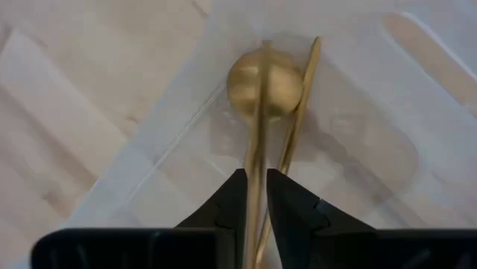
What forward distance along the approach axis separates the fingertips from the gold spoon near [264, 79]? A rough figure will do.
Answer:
Around 1 in forward.
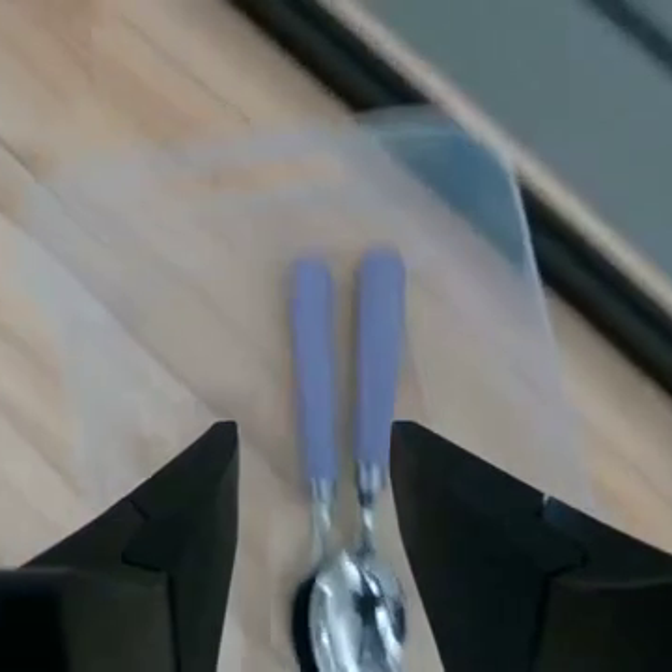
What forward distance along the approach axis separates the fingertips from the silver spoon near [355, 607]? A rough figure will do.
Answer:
Around 3 in forward.
